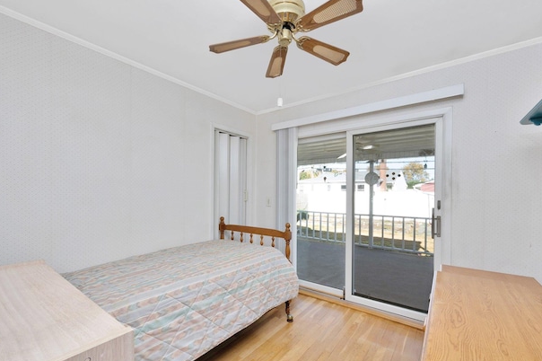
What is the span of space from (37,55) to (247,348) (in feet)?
8.74

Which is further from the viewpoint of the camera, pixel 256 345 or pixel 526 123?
pixel 256 345

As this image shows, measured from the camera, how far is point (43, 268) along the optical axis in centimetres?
148

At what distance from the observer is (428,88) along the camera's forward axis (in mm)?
2256

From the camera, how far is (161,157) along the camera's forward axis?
247cm

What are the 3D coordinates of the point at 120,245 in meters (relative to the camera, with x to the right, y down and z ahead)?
(-1.30, 0.56, 2.14)

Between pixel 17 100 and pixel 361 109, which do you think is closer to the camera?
pixel 17 100

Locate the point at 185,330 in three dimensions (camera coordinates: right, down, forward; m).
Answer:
(-0.52, 0.92, 1.50)

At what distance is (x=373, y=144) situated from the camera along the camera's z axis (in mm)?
2663

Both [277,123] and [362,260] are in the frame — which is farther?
[277,123]

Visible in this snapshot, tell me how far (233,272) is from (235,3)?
181cm

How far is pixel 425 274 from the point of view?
237 cm

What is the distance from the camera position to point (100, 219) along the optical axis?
2.03m

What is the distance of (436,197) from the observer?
225 centimetres

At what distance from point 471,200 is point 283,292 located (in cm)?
181

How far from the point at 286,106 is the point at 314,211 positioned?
1431mm

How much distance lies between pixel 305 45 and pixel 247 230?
2.01 m

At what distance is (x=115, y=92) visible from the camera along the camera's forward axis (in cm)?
216

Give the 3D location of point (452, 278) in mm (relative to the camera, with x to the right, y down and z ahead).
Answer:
(1227, 663, 1631)

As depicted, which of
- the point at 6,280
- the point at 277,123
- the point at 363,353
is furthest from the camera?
the point at 277,123

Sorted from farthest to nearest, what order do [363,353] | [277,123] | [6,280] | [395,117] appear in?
[277,123] > [395,117] > [363,353] > [6,280]

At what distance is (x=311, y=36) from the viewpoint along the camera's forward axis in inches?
72.7

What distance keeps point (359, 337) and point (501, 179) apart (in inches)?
68.4
